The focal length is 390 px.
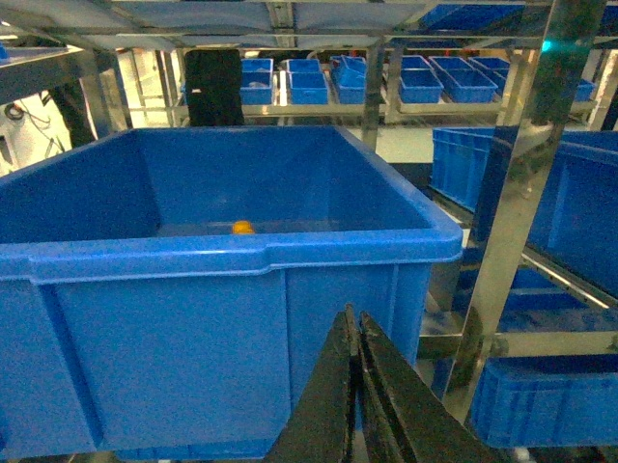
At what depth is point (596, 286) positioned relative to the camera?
0.512 m

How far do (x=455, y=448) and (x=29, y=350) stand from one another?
10.33 inches

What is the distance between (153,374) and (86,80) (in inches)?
34.88

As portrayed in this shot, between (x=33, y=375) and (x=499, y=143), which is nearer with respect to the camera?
(x=33, y=375)

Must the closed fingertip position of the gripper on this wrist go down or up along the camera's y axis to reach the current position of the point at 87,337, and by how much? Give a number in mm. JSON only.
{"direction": "down", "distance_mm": 36}

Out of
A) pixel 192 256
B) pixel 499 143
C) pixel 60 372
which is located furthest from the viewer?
pixel 499 143

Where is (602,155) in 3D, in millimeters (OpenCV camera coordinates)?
(349, -103, 470)

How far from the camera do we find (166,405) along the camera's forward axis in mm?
265

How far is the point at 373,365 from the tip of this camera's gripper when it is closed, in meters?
0.022

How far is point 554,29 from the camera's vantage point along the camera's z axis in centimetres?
26.7

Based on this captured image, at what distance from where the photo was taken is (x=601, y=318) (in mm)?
439

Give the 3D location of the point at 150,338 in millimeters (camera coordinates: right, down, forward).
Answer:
(-101, 60, 236)

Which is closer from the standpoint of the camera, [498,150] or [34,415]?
[34,415]

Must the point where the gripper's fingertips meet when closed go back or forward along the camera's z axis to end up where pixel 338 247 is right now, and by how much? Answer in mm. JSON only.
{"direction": "forward", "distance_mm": 114}

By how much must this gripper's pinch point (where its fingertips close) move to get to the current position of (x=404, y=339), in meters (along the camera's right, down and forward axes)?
(0.051, 0.045, 0.164)

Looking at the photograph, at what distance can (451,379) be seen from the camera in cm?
45.1

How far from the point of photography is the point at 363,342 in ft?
0.278

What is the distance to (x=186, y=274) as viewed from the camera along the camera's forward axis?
20.4cm

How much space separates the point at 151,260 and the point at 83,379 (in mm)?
113

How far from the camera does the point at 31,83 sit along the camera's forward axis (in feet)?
2.459

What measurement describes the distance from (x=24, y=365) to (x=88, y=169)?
0.297 meters

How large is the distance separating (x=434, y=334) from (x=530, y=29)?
0.950ft

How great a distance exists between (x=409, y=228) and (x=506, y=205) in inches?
4.48

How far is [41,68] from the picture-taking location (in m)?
0.782

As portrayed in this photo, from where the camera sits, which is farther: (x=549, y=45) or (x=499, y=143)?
(x=499, y=143)

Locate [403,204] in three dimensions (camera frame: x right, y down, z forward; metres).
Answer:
(0.066, -0.027, 0.295)

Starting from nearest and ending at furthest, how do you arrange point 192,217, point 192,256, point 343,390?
point 343,390 < point 192,256 < point 192,217
